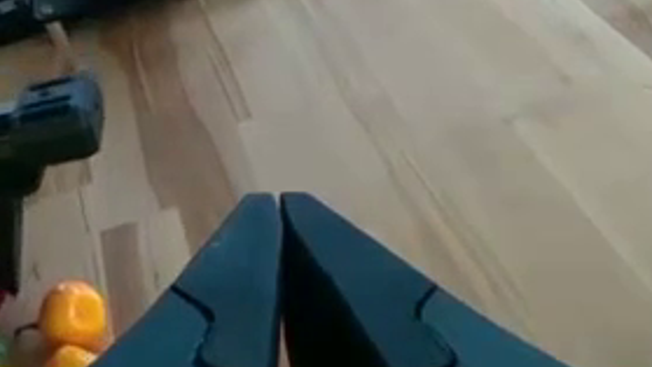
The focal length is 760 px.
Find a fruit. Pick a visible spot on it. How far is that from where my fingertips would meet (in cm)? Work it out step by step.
Where the fingertips would meet: at (289, 216), depth ≈ 10.9 cm
Fruit: at (73, 309), depth ≈ 34.0 cm
Ahead = object depth − fingertip depth = 34.0 − 10.9 = 23.1 cm
Right of the fingertips ≈ -7.4 cm
Down from the fingertips ≈ 8.1 cm
Distance = √(ahead² + right² + down²) = √(23.1² + (-7.4)² + 8.1²) = 25.6 cm
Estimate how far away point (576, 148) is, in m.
0.371
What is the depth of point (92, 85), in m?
0.334
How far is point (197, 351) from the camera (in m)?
0.061
